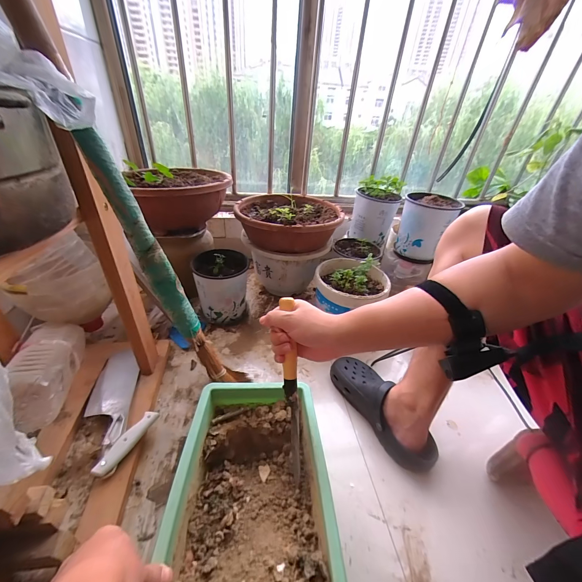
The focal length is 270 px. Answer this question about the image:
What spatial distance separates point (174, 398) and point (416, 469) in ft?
1.703

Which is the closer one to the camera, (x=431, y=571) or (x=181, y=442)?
(x=431, y=571)

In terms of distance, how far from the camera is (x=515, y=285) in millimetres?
307

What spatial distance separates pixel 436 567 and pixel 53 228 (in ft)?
2.277

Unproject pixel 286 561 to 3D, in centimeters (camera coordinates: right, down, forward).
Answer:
(-0.5, 32.0, 31.9)

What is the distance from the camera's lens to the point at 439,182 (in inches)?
44.00

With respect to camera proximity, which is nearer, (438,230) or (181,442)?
(181,442)

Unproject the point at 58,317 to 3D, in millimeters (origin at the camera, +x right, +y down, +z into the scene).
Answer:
(-506, 56, 574)

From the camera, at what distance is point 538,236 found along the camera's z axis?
0.870 ft

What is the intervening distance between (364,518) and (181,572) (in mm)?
285

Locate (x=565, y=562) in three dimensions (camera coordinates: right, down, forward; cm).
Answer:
(22.7, 22.5, 22.5)

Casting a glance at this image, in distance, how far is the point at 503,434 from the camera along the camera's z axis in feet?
1.775

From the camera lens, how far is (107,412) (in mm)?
528

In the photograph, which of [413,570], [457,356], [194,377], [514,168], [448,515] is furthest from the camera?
[514,168]

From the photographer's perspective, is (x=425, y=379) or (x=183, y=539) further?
(x=425, y=379)

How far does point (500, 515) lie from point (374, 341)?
41.6 cm

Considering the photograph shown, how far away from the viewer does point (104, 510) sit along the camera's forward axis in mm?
417

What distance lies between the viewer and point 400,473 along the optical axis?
508 mm

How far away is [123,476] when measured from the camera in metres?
0.452

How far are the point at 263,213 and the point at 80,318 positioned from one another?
0.559m

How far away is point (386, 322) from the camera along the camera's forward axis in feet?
1.126

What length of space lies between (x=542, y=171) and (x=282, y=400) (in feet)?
4.202

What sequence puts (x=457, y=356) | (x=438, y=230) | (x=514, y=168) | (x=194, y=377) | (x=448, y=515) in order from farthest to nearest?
(x=514, y=168) > (x=438, y=230) > (x=194, y=377) > (x=448, y=515) > (x=457, y=356)
